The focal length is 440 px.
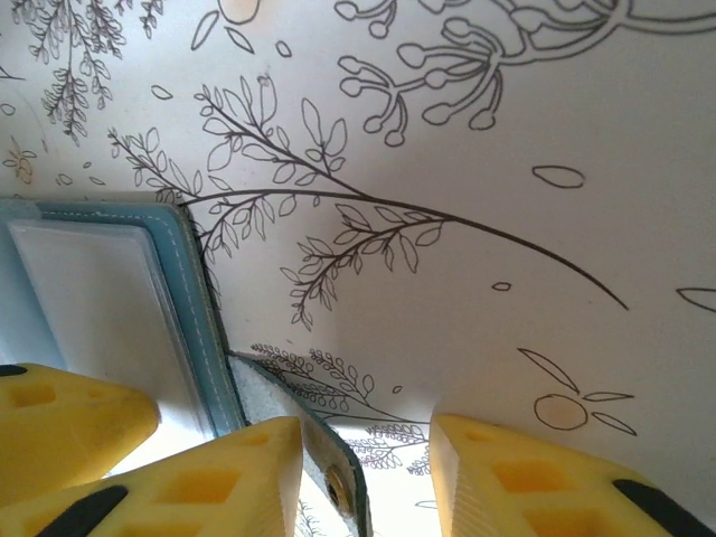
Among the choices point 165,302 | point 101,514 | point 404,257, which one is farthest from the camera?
point 165,302

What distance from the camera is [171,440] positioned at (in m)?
0.139

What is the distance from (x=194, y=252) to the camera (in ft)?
0.332

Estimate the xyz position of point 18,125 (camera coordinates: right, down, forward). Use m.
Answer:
(-0.093, -0.039, 0.117)

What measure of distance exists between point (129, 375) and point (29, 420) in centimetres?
2.8

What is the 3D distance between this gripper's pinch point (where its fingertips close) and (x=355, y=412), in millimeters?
9

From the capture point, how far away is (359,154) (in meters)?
0.074

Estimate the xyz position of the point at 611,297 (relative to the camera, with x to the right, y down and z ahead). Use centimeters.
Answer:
(3.7, 0.4, 6.4)

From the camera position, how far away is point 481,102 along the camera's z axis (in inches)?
2.41

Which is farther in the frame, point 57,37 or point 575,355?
point 57,37

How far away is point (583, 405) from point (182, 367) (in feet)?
0.313

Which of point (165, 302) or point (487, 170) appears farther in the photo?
point (165, 302)

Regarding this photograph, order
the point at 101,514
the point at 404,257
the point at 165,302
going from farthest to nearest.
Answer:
the point at 165,302 → the point at 404,257 → the point at 101,514

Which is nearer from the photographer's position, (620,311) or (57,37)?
(620,311)

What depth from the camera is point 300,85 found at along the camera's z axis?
2.88 inches

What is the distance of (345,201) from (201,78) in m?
0.036

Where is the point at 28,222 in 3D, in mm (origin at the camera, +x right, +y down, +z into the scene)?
(-95, -13, 123)

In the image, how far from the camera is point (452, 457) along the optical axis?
73mm

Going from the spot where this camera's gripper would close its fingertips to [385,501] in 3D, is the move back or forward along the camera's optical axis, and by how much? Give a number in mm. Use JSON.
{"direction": "forward", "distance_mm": 17}

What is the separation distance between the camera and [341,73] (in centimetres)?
6.9

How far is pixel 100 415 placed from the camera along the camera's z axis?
0.121 meters

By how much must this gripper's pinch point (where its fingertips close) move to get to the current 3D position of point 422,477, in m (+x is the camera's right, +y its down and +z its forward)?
(0.013, 0.012, 0.007)

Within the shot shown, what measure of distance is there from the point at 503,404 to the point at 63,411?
0.111 meters

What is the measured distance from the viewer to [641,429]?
0.230 ft

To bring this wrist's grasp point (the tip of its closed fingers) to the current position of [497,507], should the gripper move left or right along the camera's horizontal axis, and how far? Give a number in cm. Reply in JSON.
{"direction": "right", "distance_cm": 1.7}

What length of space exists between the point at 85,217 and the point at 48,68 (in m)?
0.036

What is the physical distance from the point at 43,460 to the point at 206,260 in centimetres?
7.1
